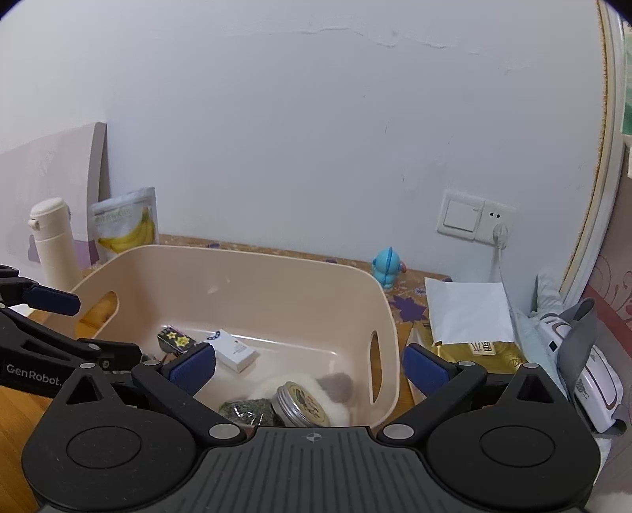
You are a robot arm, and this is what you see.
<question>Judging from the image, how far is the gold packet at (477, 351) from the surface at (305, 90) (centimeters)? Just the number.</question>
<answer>50.1</answer>
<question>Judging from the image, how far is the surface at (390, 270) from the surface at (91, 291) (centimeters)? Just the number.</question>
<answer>44.4</answer>
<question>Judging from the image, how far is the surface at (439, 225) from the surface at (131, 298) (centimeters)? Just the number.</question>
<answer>54.7</answer>
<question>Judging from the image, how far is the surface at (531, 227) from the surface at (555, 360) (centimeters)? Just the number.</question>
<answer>30.7</answer>
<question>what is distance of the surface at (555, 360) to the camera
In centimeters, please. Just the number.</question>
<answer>34.7</answer>
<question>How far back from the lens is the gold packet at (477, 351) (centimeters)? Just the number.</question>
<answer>27.7</answer>
